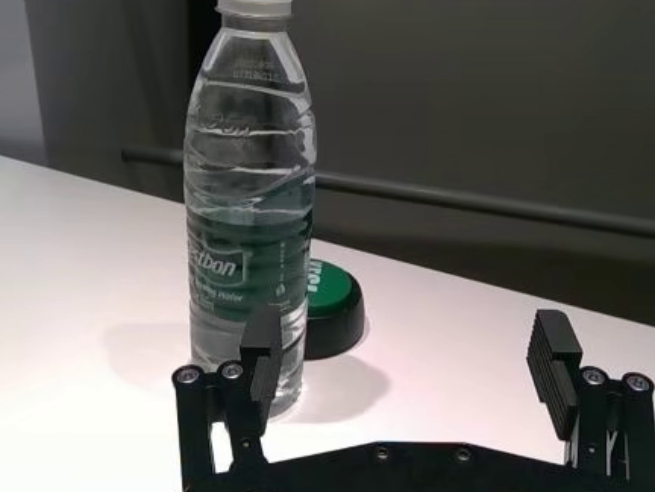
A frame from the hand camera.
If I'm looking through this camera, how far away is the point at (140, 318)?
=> That's 40.1 centimetres.
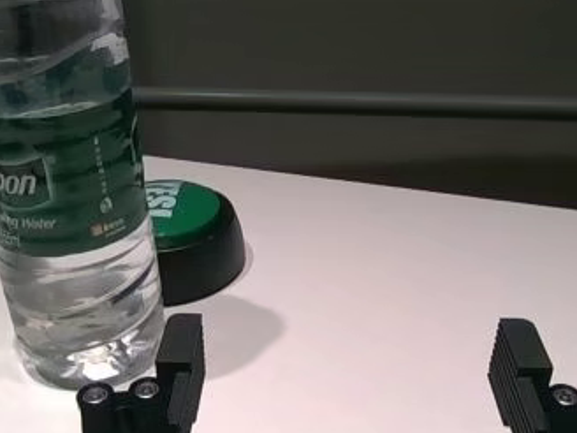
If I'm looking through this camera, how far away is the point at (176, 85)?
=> That's 95.0 centimetres.
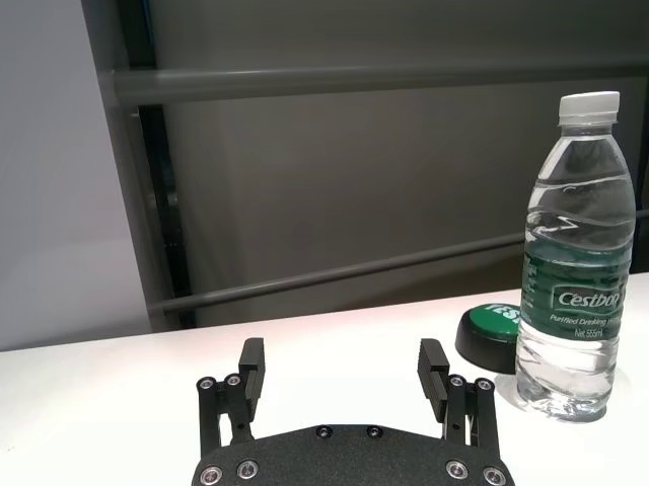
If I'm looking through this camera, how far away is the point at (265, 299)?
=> That's 91.1 centimetres.
